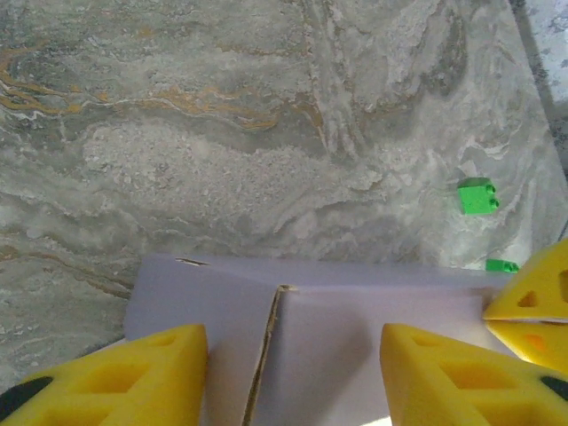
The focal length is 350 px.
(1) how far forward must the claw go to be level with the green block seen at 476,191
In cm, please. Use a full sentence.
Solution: In the gripper's forward direction, the gap from the tips to the green block seen at 476,191 measures 26.7 centimeters.
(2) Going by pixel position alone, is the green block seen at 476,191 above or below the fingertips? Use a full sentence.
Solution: In the photo, the green block seen at 476,191 is above the fingertips.
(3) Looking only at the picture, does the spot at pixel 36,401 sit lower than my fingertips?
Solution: Yes.
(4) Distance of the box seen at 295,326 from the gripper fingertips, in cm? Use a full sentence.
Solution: The Euclidean distance from the gripper fingertips to the box seen at 295,326 is 1.2 centimeters.
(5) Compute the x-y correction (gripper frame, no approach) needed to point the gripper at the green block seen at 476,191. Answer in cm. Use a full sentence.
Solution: Aligning the claw with the green block seen at 476,191 in the gripper's frame takes 19.0 centimeters to the right and 6.2 centimeters down.
